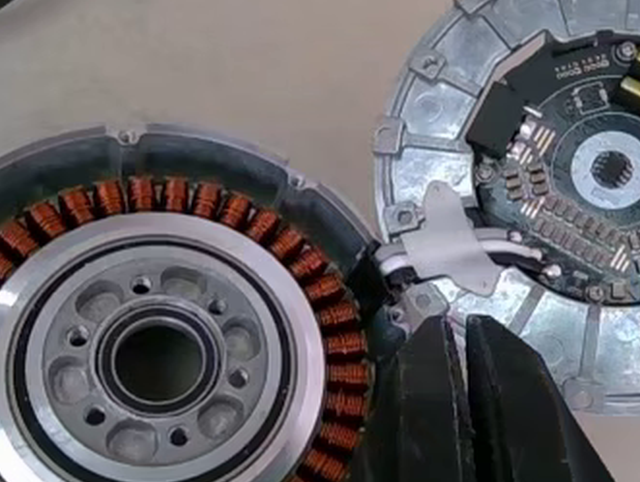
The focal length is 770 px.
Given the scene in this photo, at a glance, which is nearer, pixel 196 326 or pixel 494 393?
pixel 494 393

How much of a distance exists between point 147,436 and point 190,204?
1.76 inches

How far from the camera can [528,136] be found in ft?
0.468

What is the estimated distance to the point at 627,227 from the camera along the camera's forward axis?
135 mm

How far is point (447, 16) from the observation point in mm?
145

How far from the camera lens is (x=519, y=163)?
0.142 meters

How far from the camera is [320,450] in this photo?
13.2 centimetres

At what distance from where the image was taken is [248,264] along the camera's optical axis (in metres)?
0.139

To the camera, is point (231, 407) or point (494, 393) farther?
point (231, 407)

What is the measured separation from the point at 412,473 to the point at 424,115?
8.9cm

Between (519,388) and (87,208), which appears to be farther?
(87,208)

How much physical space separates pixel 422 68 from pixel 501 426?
3.43 inches

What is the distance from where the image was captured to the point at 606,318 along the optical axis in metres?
0.131

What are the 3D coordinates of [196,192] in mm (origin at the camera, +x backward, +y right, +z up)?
(-147, -23, 9)

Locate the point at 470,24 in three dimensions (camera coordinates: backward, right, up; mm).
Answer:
(-144, 29, 42)

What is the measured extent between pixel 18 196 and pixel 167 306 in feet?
0.121

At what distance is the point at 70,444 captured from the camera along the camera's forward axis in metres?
0.121
